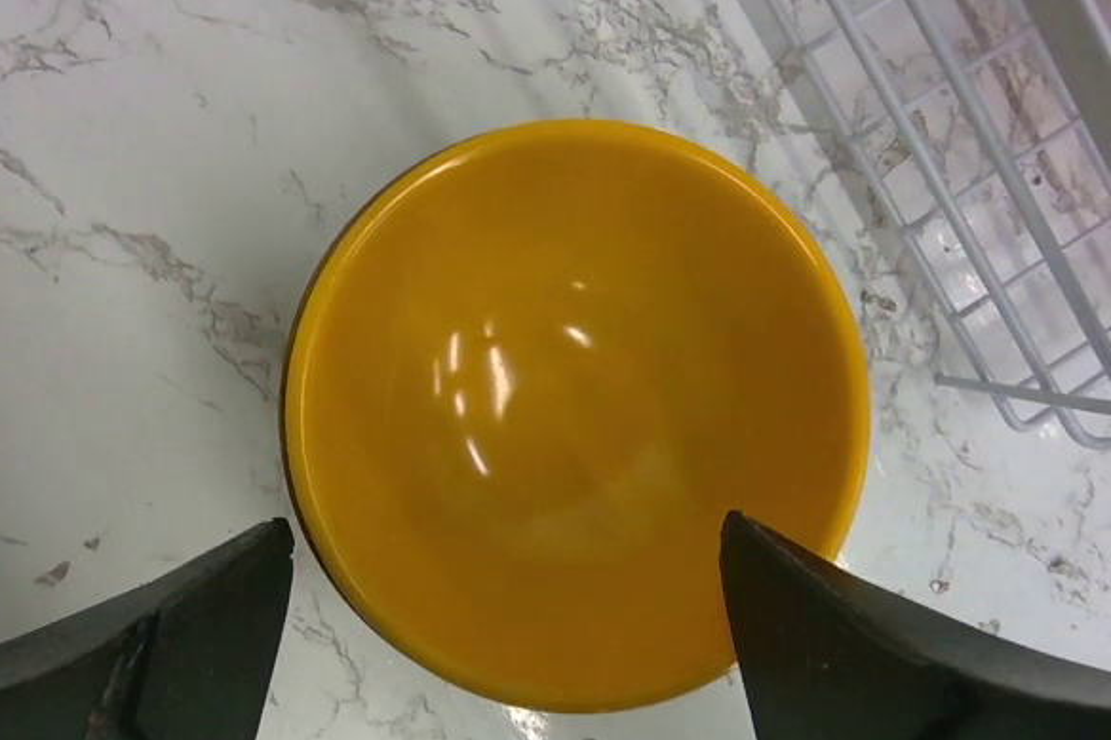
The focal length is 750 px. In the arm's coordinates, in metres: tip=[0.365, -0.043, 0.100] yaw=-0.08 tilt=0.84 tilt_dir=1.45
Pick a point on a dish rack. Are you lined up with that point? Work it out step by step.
Dish rack: pixel (965, 111)
Spot straight below the gripper: (502, 523)
Offset right in the picture ≈ 0.149 m
Offset up in the picture ≈ 0.119 m
Picture right, in the arm's axes = (cos(yaw), sin(yaw)) = (cos(-0.08), sin(-0.08)) = (0.997, -0.080)
Picture up, in the arm's axes = (-sin(yaw), cos(yaw)) = (0.080, 0.997)
Move = offset right * picture right + offset up * picture up = 0.149 * (0.997, -0.080) + 0.119 * (0.080, 0.997) = (0.158, 0.107) m
New position = tip + move = (0.365, -0.043) + (0.158, 0.107) = (0.523, 0.064) m
Length of the move = sqrt(0.158^2 + 0.107^2) = 0.191 m
Lined up (within 0.02 m)? 0.191 >= 0.02, so no
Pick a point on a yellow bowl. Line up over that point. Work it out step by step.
Yellow bowl: pixel (575, 345)
Spot straight below the gripper: (502, 523)
Offset right in the picture ≈ 0.017 m
Offset up in the picture ≈ 0.039 m
Picture right, in the arm's axes = (cos(yaw), sin(yaw)) = (cos(-0.08), sin(-0.08)) = (0.997, -0.080)
Picture up, in the arm's axes = (-sin(yaw), cos(yaw)) = (0.080, 0.997)
Move = offset right * picture right + offset up * picture up = 0.017 * (0.997, -0.080) + 0.039 * (0.080, 0.997) = (0.020, 0.038) m
New position = tip + move = (0.365, -0.043) + (0.020, 0.038) = (0.385, -0.005) m
Length of the move = sqrt(0.020^2 + 0.038^2) = 0.043 m
Lined up to begin with (within 0.02 m)? 0.043 >= 0.02, so no
